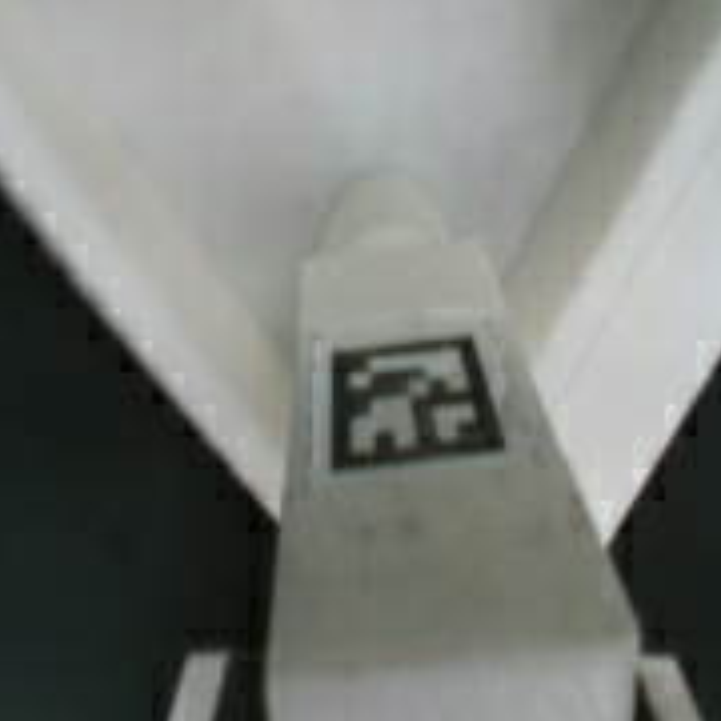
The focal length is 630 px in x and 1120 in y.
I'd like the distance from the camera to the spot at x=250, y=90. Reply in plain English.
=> Roughly 13.2 cm from the viewpoint.
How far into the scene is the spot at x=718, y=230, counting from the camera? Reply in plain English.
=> 11.5 cm or so.
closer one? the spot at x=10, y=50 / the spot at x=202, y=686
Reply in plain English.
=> Closer: the spot at x=202, y=686
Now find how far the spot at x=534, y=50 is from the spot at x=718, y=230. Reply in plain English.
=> ~4.2 cm
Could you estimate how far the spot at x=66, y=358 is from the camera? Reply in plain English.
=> Roughly 14.2 cm.
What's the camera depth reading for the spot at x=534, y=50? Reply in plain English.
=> It's 13.3 cm away.
